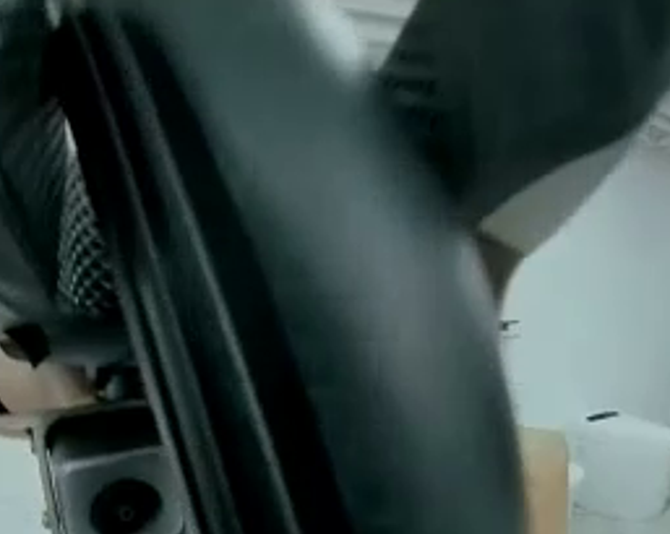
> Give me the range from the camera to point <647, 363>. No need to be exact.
238 cm
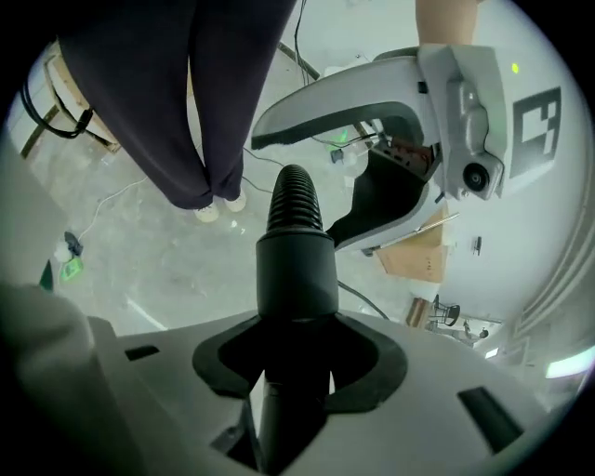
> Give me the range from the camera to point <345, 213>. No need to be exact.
124 cm
